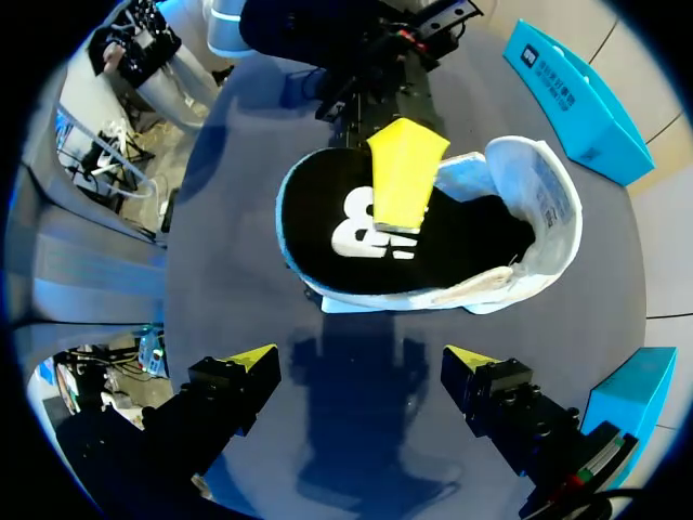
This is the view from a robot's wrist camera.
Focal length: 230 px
Q: Do you think the spot at pixel (x=416, y=190) or the spot at pixel (x=206, y=192) is closer to the camera?
A: the spot at pixel (x=416, y=190)
B: the spot at pixel (x=206, y=192)
A: A
Q: Estimate depth: the spot at pixel (x=460, y=398).
A: 3.1 in
B: 5.0 in
A: A
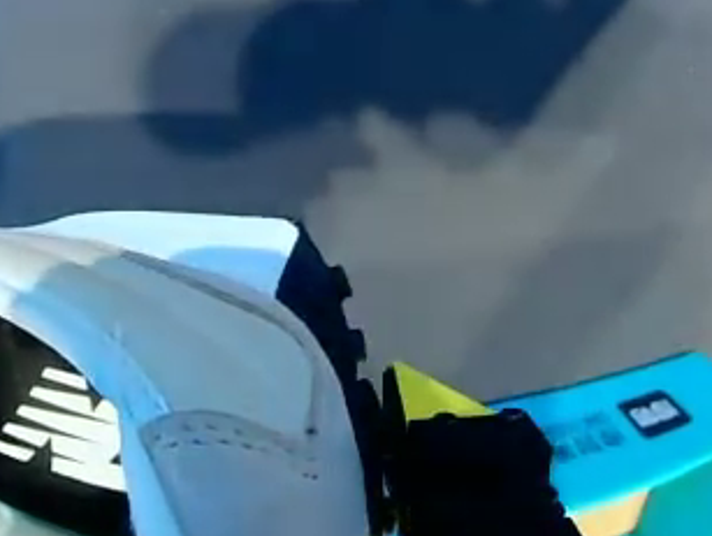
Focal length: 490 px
Q: Do you think the spot at pixel (x=267, y=22) or the spot at pixel (x=634, y=298) is closer to the camera?
A: the spot at pixel (x=634, y=298)
B: the spot at pixel (x=267, y=22)
A: B
Q: Estimate depth: the spot at pixel (x=304, y=59).
A: 11.9 in
B: 22.4 in
C: 42.1 in
A: A
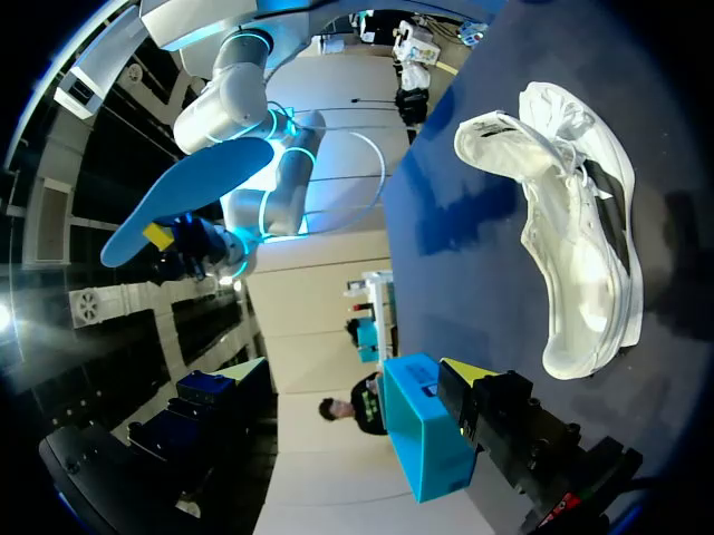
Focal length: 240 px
Q: Do you think the spot at pixel (x=216, y=377) or the spot at pixel (x=204, y=317) is closer to the camera?
A: the spot at pixel (x=216, y=377)
B: the spot at pixel (x=204, y=317)
A: A
Q: Estimate depth: the spot at pixel (x=337, y=303).
A: 60.4 in
B: 95.4 in
A: B
